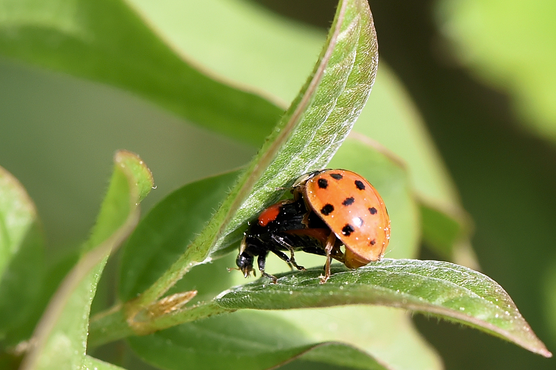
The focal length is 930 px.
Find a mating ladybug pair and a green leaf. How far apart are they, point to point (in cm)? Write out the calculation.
Mating ladybug pair: at (320, 224), depth ~ 6.2 cm
Green leaf: at (398, 291), depth ~ 4.8 cm
Offset in the image plane ~ 0.4 cm
Depth offset = 6.2 - 4.8 = 1.4 cm
Distance = sqrt(offset in the image plane**2 + depth offset**2) = sqrt(0.4**2 + 1.4**2) = 1.5 cm
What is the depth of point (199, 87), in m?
0.077
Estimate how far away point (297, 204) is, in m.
0.061
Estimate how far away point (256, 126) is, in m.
0.078
